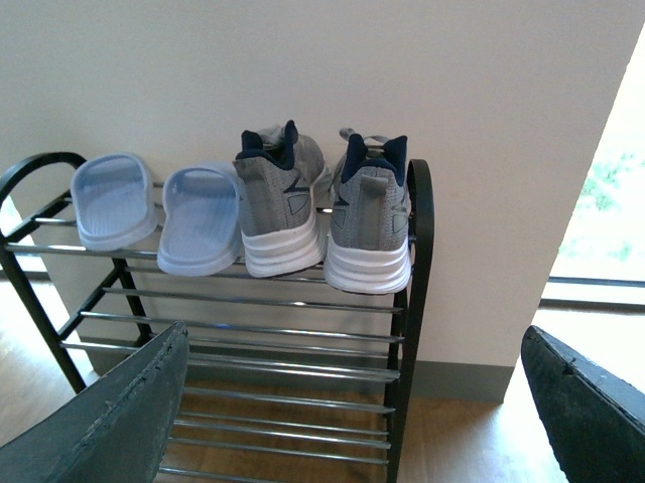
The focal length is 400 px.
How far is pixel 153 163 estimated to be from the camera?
0.616 m

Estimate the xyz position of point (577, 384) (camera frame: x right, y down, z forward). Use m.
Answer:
(0.050, 0.027, 0.079)

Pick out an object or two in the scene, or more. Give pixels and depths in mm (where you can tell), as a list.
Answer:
- sneakers (283,206): 385 mm
- rack (418,262): 376 mm
- grey skirting (454,380)

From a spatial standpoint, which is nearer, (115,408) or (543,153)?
(115,408)

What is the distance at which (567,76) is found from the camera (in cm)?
49.9

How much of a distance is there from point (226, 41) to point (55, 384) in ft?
2.946

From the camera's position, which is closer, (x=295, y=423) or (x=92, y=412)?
(x=92, y=412)

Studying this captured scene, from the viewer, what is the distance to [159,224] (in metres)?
0.605

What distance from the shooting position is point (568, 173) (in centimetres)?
56.6

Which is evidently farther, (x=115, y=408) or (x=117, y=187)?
(x=117, y=187)

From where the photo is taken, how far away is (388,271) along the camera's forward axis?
37.7cm

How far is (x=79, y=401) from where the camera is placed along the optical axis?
6.9 centimetres

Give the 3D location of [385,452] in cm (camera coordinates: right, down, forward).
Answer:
(12.6, 41.4, 80.1)

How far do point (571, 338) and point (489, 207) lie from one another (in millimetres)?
662

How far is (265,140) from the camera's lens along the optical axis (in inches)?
17.02

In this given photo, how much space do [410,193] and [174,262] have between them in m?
0.260

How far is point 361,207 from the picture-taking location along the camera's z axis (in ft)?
1.167

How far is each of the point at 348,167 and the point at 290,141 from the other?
0.263ft
